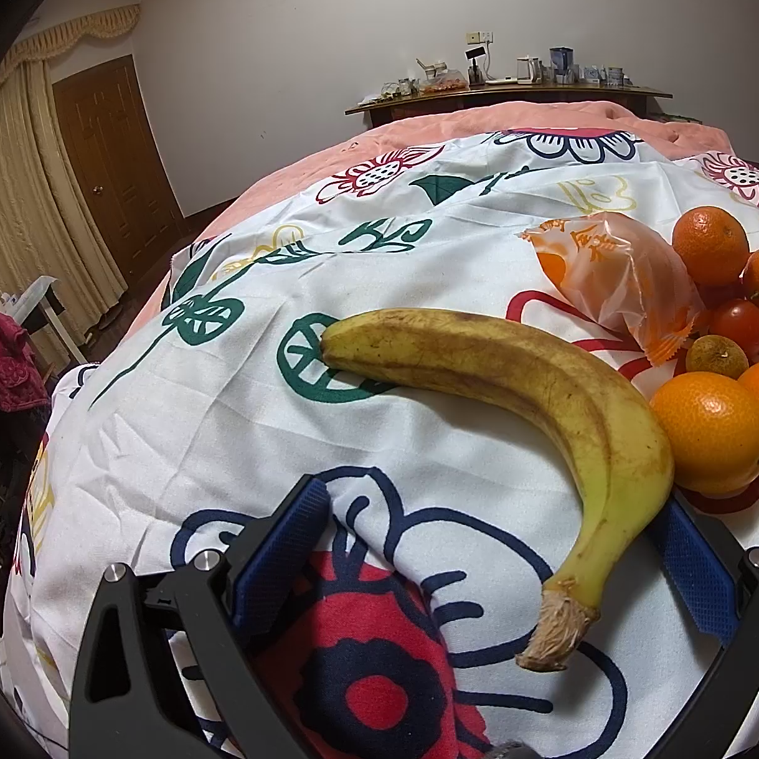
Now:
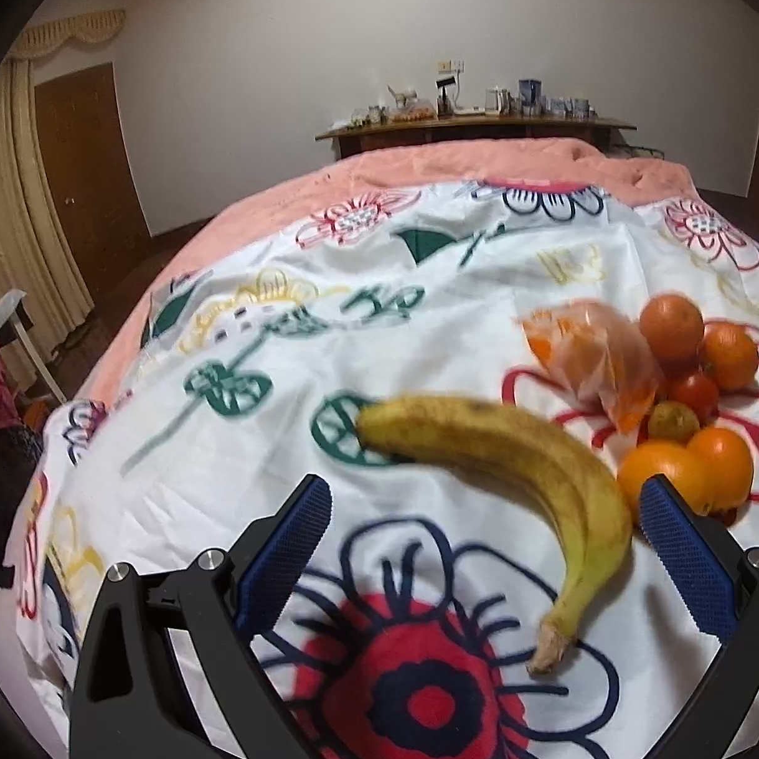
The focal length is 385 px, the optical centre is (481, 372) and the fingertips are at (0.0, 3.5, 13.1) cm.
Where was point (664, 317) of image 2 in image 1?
[701, 230]
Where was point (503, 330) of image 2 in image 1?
[515, 257]
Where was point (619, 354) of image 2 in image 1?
[647, 268]
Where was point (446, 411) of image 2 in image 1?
[427, 319]
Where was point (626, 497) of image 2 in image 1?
[661, 422]
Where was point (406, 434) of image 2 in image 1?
[377, 346]
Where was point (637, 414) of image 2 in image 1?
[672, 343]
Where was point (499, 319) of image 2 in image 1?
[512, 246]
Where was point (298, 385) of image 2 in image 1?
[271, 309]
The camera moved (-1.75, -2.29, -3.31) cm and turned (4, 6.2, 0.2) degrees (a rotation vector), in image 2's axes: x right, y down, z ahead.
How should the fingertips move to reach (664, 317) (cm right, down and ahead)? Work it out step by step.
Match in image 1: (701, 230)
Lens distortion: too large to triangulate
Depth by eye ≈ 19.3 cm
Right of the camera ≈ 10.1 cm
Down from the camera ≈ -3.0 cm
From the fingertips = (right, down, depth) − fingertips = (10.1, -3.0, 19.3) − (0.0, 3.5, 13.1) = (10.1, -6.5, 6.2) cm
Between the fingers? no
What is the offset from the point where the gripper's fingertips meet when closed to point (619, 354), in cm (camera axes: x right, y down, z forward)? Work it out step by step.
Match in image 1: (647, 268)
Lens distortion: too large to triangulate
Depth by eye ≈ 18.2 cm
Right of the camera ≈ 6.9 cm
Down from the camera ≈ -0.9 cm
From the fingertips = (right, down, depth) − fingertips = (6.9, -0.9, 18.2) − (0.0, 3.5, 13.1) = (6.9, -4.4, 5.1) cm
Between the fingers? no
